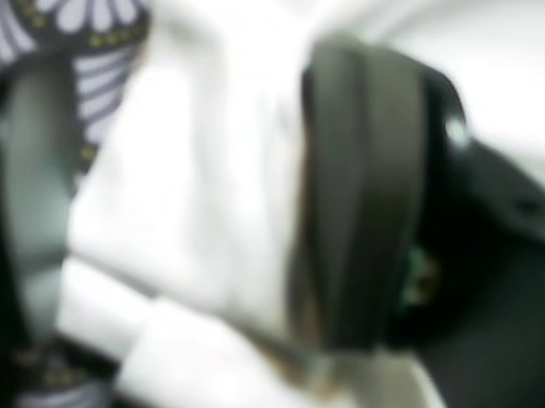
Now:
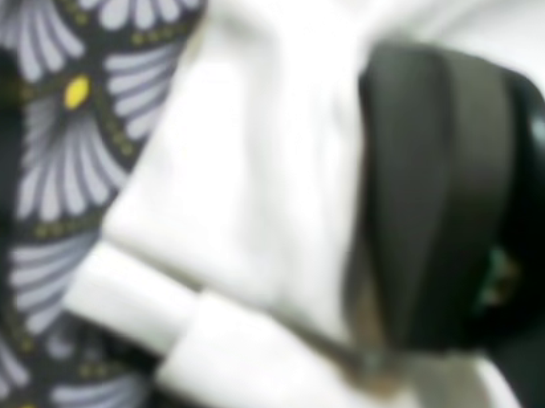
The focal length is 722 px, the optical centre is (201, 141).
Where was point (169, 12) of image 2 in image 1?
[126, 14]
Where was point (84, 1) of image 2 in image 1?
[41, 4]
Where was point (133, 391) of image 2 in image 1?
[96, 398]
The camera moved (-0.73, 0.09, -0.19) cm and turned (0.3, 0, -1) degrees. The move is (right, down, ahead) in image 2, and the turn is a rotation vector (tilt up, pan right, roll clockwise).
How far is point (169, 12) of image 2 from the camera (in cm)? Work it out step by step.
Same point in image 1: (126, 14)
Lens distortion: small
Corrected for the turn = (126, 14) rotated by (-0.3, 0, 1) degrees = (128, 17)
Disparity in x = 128 - 169 = -41 px
Pixels from centre = 128 - 201 = -73 px
Depth = (focal length × move right - pixels from centre × move ahead) / disparity = (722 × (-0.73) - (-73) × (-0.19)) / (-41) = (-527.06 - 13.87) / (-41) = -540.93 / (-41) = 13.2 cm
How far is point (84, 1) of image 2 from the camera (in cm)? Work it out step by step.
Same point in image 1: (41, 4)
Lens distortion: small
Corrected for the turn = (41, 4) rotated by (-0.3, 0, 1) degrees = (44, 5)
Disparity in x = 44 - 84 = -40 px
Pixels from centre = 44 - 201 = -157 px
Depth = (focal length × move right - pixels from centre × move ahead) / disparity = (722 × (-0.73) - (-157) × (-0.19)) / (-40) = (-527.06 - 29.83) / (-40) = -556.89 / (-40) = 13.9 cm
